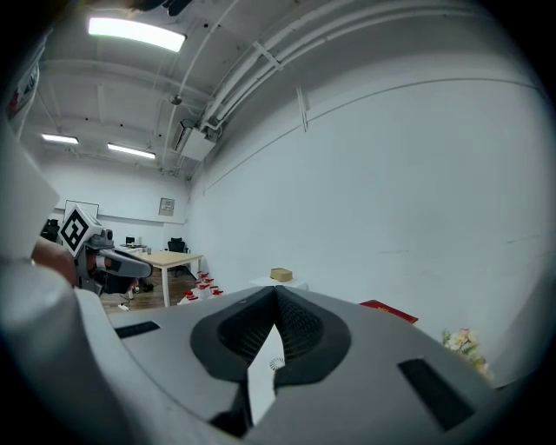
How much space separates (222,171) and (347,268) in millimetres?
2426

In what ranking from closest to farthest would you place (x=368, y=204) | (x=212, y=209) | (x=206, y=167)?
(x=368, y=204), (x=212, y=209), (x=206, y=167)

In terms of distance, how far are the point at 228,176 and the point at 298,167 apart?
1.427 meters

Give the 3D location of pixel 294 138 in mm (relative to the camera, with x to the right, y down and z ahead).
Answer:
(172, -798, 1155)

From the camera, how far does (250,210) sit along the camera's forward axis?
4.834 ft

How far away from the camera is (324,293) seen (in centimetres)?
79.4

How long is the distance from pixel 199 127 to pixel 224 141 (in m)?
0.678

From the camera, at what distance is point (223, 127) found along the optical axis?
2364 millimetres

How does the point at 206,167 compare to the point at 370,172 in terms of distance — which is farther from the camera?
the point at 206,167

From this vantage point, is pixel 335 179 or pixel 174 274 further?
pixel 174 274

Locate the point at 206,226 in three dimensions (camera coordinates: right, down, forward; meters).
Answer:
(-1.431, 0.122, 2.497)

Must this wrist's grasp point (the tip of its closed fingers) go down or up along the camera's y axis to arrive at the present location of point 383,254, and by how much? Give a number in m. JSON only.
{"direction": "down", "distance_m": 0.133}

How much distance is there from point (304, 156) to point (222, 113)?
4.927 feet

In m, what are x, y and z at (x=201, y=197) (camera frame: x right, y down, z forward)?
(-1.922, -0.581, 3.066)

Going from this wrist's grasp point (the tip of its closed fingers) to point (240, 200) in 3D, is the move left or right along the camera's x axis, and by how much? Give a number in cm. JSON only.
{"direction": "left", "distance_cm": 46.5}

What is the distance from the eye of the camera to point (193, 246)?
10.369ft

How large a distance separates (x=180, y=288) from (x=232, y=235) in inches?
89.84

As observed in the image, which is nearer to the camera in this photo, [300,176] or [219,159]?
[300,176]

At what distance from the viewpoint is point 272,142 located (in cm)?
137.7

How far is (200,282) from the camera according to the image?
1659 millimetres

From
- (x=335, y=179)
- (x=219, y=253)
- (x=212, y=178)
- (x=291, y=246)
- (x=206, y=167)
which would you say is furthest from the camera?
(x=206, y=167)

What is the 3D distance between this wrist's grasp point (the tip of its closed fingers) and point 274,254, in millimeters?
1069

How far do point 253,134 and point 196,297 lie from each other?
2.261 m

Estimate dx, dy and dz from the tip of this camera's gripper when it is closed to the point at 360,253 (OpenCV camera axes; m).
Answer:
(0.502, 0.140, 0.575)

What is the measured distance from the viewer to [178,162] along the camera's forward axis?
10.741 ft

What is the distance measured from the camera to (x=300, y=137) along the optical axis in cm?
110.2

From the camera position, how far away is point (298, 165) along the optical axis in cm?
108.1
